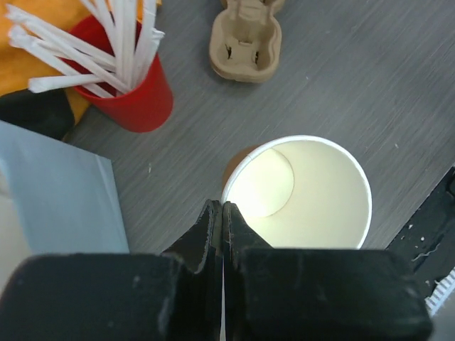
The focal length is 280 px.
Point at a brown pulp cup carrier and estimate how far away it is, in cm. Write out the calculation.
Pixel: (245, 40)
Opposite edges: (211, 37), (280, 42)
Size in pixels = √((280 − 211)² + (42 − 37)²) = 69 px
Actual size ≈ 10.4 cm
Distance from the camera = focal length × actual size ÷ size in pixels = 280 × 10.4 ÷ 69 = 42.2 cm
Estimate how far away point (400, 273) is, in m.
0.033
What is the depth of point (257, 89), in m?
0.475
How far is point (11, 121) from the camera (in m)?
0.339
